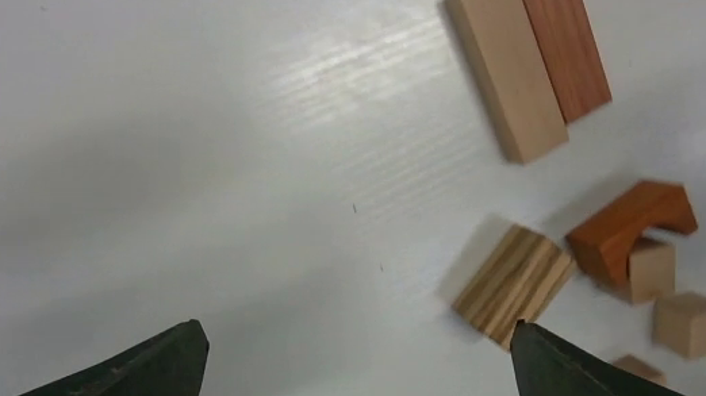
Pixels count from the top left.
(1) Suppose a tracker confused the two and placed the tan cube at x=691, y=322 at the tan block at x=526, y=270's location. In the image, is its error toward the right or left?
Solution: Left.
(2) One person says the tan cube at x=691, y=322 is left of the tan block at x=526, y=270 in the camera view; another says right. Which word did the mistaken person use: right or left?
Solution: Left.
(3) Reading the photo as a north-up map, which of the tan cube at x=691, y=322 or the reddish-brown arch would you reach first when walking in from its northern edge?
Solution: The reddish-brown arch.
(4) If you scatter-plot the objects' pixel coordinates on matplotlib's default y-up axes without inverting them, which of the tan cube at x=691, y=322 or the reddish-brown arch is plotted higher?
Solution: The tan cube.
